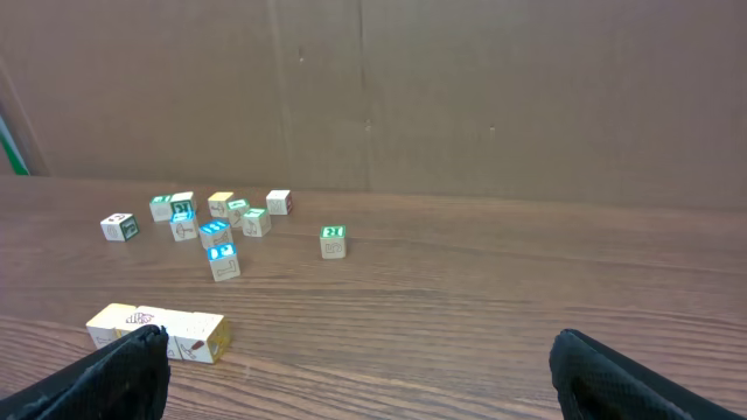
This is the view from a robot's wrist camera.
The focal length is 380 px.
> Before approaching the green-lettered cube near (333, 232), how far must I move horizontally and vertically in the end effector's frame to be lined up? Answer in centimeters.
Left 4.8 centimeters, down 14.8 centimeters
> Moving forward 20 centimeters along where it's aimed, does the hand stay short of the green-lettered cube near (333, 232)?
Yes
